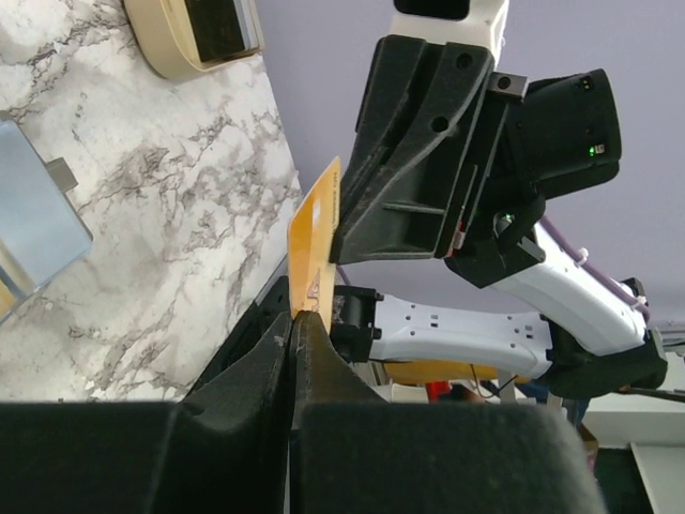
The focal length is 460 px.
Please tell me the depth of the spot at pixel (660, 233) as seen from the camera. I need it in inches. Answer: roughly 28.7 in
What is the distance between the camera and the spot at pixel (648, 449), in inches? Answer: roughly 111.0 in
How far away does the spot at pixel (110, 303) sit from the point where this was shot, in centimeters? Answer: roughly 35.9 cm
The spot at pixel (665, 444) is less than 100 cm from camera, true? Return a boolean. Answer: false
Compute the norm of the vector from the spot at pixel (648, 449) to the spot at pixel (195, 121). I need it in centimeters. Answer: roughly 331.1 cm
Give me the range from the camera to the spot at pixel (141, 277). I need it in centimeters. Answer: roughly 39.6 cm
